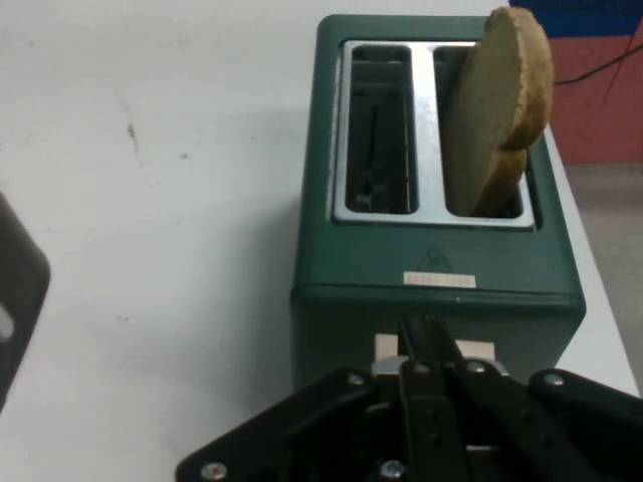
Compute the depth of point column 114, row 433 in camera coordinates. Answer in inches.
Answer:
Point column 114, row 433 appears at a camera distance of 14.7 inches.
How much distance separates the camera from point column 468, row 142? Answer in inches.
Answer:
Point column 468, row 142 has a depth from the camera of 12.3 inches.
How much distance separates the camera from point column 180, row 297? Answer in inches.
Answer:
Point column 180, row 297 sits 17.1 inches from the camera.
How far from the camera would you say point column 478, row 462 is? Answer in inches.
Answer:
In camera coordinates, point column 478, row 462 has a depth of 4.2 inches.
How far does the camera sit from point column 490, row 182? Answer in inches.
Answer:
In this image, the depth of point column 490, row 182 is roughly 11.1 inches.
